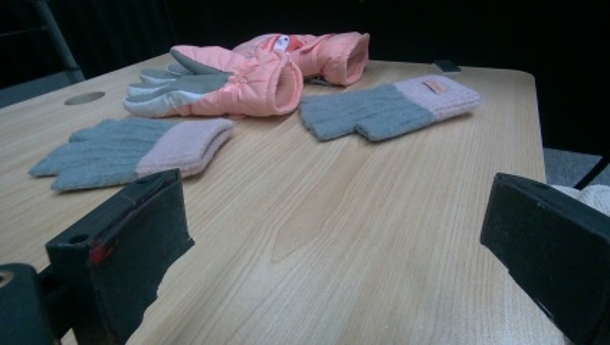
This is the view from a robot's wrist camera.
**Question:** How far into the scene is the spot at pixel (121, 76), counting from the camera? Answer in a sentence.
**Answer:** The distance from the camera to the spot at pixel (121, 76) is 49.6 cm.

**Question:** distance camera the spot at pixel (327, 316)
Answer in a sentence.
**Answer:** The spot at pixel (327, 316) is at a depth of 13.8 cm.

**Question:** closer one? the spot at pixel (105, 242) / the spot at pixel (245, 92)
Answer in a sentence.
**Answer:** The spot at pixel (105, 242) and the spot at pixel (245, 92) differ in depth, and the closer of them is the spot at pixel (105, 242).

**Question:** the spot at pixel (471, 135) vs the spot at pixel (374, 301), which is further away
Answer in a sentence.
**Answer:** Between the spot at pixel (471, 135) and the spot at pixel (374, 301), the more distant from the lens is the spot at pixel (471, 135).

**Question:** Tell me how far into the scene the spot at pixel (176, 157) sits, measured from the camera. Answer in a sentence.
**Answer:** The spot at pixel (176, 157) has a depth from the camera of 23.5 cm.

